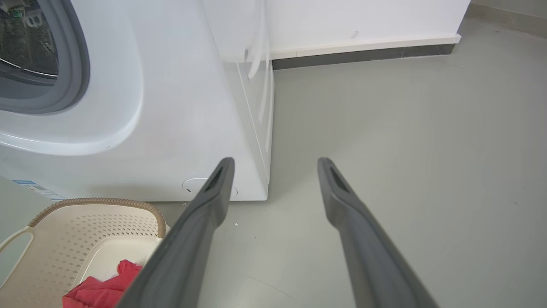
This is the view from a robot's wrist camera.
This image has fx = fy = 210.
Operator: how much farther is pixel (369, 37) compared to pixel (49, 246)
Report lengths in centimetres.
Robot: ~34.5 cm
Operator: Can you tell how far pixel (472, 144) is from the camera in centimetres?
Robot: ~52.8 cm
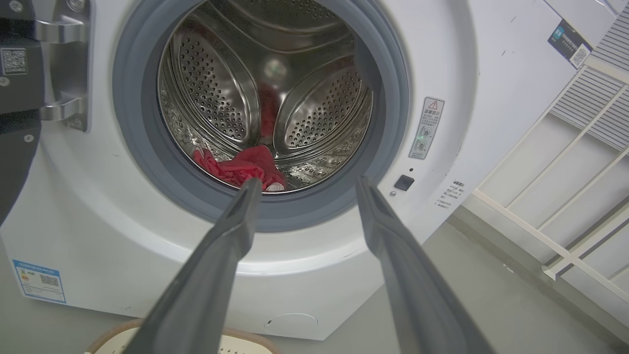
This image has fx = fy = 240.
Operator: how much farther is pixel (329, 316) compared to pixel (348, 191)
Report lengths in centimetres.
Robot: ~15.0 cm
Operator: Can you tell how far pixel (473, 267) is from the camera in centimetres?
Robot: ~119.3 cm
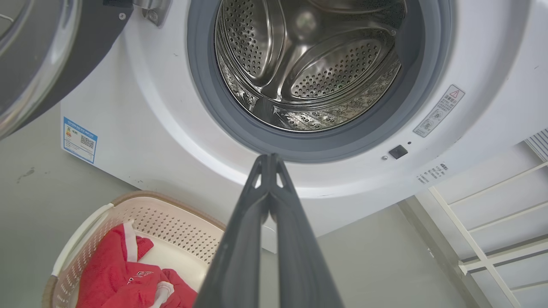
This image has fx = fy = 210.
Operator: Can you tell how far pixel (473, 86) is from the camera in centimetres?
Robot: ~26.8 cm
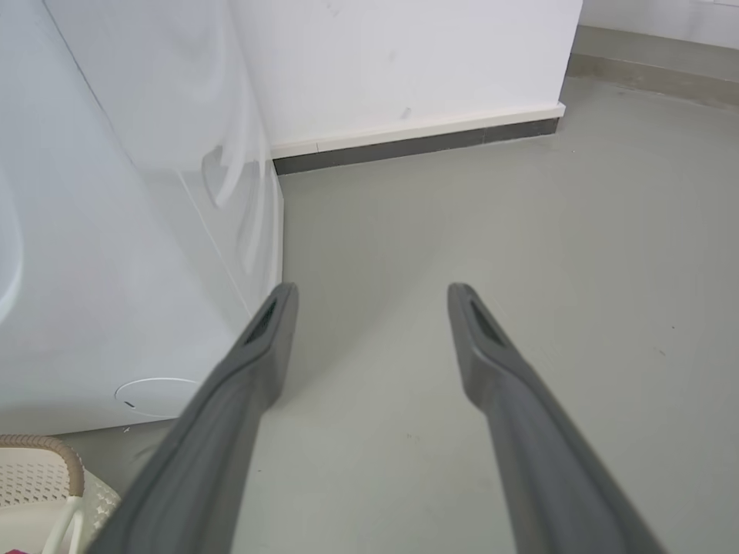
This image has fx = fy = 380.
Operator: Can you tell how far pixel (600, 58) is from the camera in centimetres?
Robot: ~111.6 cm
